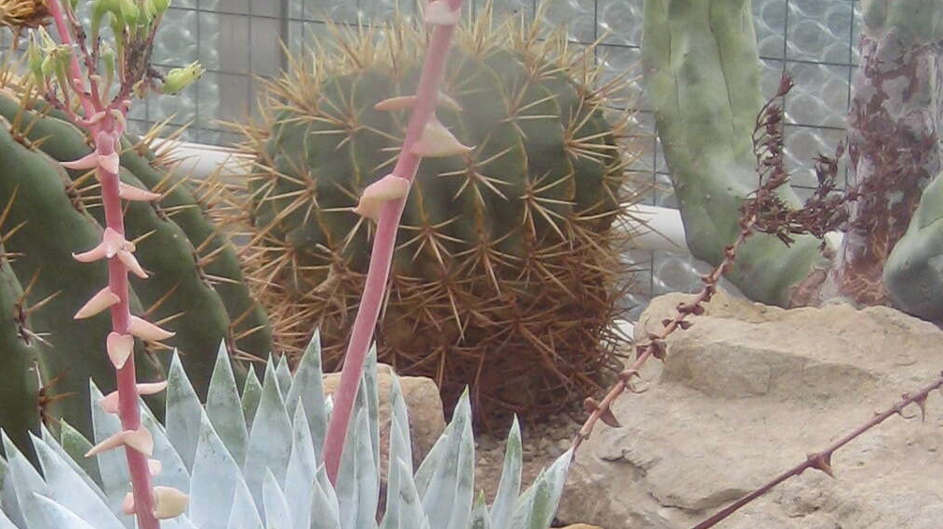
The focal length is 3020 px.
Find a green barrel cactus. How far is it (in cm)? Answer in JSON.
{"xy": [461, 217], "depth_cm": 218.8}
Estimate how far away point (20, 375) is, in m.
1.54
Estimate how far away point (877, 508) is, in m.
1.76
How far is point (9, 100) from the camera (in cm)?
157.2
